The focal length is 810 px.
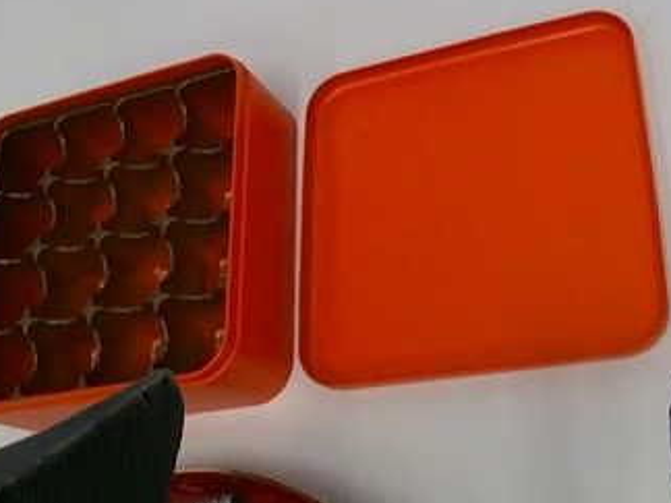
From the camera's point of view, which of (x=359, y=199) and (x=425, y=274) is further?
(x=359, y=199)

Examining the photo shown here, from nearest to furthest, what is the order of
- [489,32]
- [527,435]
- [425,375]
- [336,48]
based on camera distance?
[527,435] → [425,375] → [489,32] → [336,48]

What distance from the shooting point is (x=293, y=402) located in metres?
0.422

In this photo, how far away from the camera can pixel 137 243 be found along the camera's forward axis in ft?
1.489

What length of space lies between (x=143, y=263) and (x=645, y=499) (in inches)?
11.09

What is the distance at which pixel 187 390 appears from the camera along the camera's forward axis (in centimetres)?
40.2

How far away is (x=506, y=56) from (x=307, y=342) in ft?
0.613

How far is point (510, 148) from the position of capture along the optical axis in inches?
16.39

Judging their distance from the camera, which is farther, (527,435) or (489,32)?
(489,32)

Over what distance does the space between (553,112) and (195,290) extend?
20.6 cm

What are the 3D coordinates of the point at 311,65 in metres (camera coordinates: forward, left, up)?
(0.500, 0.013, 0.111)

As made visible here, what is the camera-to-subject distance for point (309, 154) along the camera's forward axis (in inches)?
18.44

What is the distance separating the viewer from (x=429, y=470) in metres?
0.375

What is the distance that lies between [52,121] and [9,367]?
14.7 cm

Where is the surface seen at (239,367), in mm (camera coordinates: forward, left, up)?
(394, 45, -56)

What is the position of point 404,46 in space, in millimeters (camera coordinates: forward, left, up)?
(474, -41, 118)

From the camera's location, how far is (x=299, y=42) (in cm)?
51.1

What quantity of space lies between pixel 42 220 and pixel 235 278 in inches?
6.15

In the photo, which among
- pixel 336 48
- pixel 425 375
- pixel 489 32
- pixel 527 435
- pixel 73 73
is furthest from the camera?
pixel 73 73

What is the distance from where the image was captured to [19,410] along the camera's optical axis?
1.423 ft

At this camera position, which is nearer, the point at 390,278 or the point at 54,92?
the point at 390,278

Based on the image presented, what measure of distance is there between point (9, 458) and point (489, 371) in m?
0.296

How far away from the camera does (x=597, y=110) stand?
1.319 ft
